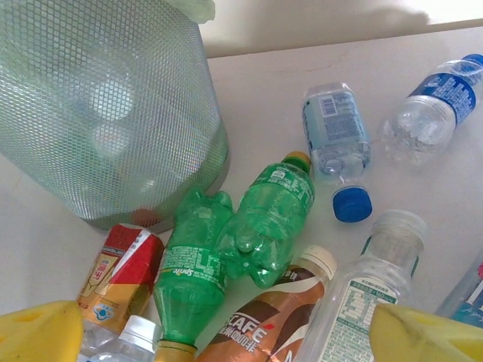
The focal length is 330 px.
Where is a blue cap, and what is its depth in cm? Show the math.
Pixel: (353, 207)
Opposite edges: (333, 204), (371, 204)
Size in pixels = 371 - 333 = 38 px
Actual size ≈ 3.2 cm
Distance from the camera = focal length × actual size / size in pixels = 330 × 3.2 / 38 = 27.8 cm
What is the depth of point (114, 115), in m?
0.248
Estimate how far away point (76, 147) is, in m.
0.260
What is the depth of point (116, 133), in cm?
25.9
